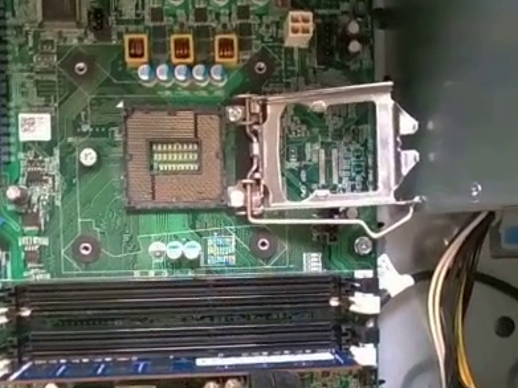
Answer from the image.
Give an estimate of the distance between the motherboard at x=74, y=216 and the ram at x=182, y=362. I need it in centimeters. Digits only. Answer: 7.5
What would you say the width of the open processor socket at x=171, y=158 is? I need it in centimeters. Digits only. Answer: 4.0
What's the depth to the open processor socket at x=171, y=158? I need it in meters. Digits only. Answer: 0.219
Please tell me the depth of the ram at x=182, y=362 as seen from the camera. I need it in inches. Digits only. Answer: 8.3
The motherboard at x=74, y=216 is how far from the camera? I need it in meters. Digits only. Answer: 0.219
